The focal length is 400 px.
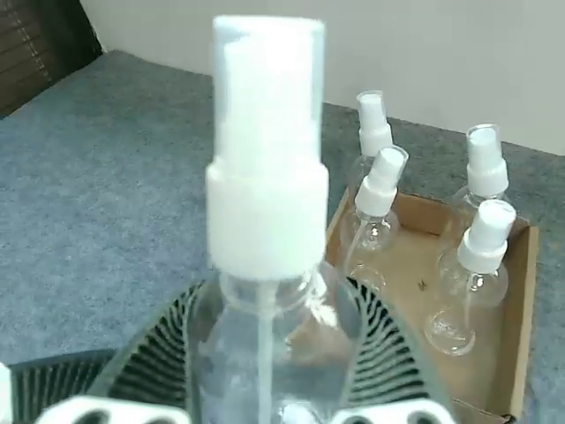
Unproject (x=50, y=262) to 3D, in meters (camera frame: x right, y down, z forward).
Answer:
(-0.239, 0.050, 0.395)

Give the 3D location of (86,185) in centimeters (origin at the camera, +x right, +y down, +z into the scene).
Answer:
(-23.9, -3.1, 46.3)

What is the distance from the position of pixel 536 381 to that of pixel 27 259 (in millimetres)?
459

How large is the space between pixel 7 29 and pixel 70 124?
0.171m

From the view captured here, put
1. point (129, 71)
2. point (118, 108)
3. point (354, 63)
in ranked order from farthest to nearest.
point (129, 71) > point (118, 108) > point (354, 63)

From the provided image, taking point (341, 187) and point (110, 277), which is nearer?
point (110, 277)

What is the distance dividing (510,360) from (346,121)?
0.316 m

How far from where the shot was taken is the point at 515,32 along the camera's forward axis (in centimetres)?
35.3

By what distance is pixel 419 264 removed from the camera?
0.345 meters

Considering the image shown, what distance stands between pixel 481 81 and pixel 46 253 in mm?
471

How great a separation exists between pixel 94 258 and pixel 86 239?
1.12 inches

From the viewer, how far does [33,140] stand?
536mm

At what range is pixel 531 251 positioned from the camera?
0.298 meters

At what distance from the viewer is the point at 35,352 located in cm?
33.5

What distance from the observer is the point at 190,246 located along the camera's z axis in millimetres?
388

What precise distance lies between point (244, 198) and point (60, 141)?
54.9cm

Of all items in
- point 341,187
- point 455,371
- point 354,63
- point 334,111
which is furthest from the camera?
point 334,111

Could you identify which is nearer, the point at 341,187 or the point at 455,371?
the point at 455,371

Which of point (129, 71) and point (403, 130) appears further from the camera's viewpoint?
point (129, 71)

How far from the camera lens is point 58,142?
52.5cm

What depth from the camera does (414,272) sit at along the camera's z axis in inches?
13.40

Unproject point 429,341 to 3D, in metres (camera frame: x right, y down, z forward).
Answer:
(0.104, 0.097, 0.301)

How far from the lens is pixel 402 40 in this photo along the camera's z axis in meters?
0.411
